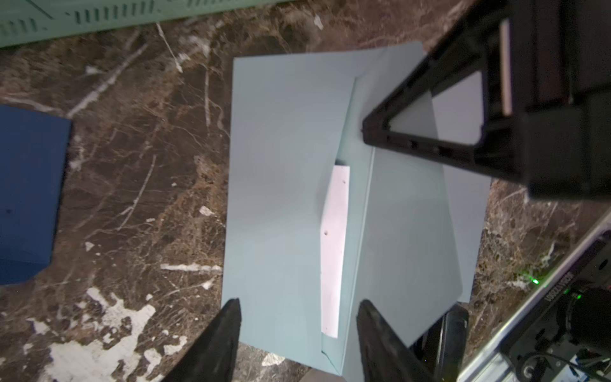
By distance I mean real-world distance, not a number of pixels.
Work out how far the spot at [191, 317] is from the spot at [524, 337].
Around 359 mm.
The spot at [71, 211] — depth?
About 172 mm from the camera.
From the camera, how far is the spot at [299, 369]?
Somewhere near 207 mm.
